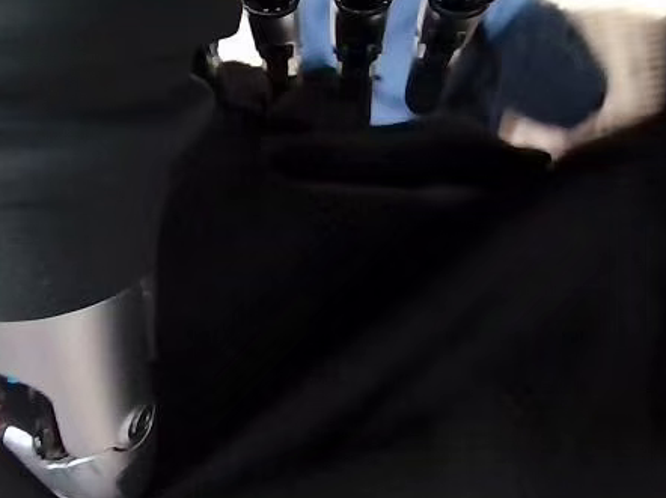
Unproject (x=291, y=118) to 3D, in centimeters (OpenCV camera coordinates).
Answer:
(-1.4, -4.4, 15.9)

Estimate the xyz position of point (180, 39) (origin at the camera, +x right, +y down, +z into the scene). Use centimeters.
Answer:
(-1.9, -2.6, 5.8)

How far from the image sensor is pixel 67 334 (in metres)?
0.071

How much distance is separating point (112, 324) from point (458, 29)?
10.9cm

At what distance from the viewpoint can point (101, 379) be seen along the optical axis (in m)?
0.078

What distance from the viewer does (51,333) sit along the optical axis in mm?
70

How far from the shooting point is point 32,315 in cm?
6.8

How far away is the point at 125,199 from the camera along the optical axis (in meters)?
0.065

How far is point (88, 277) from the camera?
2.71 inches

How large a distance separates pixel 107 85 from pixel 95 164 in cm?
1.0

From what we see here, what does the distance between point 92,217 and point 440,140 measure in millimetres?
109

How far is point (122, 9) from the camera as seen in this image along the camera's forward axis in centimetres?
4.9

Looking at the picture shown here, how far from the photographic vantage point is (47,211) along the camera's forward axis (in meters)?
0.059

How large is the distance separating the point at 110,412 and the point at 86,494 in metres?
0.018

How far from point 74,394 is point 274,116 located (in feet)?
0.359

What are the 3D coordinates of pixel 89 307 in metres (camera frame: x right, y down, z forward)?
(-0.038, 0.009, 0.071)

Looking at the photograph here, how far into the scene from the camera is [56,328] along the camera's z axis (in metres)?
0.070
